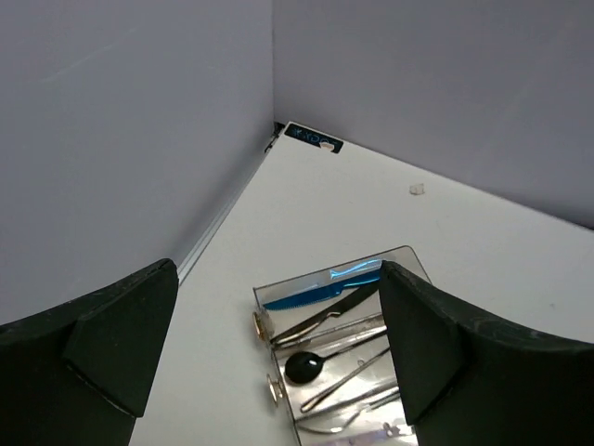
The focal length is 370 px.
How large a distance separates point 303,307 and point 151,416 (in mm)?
233

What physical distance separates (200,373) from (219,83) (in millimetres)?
379

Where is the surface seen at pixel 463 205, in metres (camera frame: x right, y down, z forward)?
(0.295, -0.035, 0.615)

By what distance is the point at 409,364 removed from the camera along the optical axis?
110 mm

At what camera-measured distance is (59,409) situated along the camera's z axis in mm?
76

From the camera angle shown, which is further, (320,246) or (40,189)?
(320,246)

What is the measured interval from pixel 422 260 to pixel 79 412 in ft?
1.768

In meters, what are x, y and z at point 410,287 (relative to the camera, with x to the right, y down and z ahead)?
(0.036, 0.018, 0.110)

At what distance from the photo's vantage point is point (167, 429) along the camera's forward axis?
430mm

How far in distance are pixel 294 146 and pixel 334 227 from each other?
0.181 m

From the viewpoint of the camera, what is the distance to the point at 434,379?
90 mm

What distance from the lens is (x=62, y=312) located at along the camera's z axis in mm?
90

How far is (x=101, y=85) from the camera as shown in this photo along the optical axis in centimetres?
31.2

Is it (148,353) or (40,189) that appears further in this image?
(40,189)

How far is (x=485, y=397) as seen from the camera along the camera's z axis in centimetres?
6.6

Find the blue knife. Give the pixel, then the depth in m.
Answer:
(325, 289), 0.524 m

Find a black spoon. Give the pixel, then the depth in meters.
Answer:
[307,366], 0.460 meters

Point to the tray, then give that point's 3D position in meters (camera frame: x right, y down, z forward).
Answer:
[408,252], at (0.184, 0.040, 0.564)

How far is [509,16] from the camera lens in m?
0.426

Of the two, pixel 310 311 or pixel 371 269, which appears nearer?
pixel 310 311
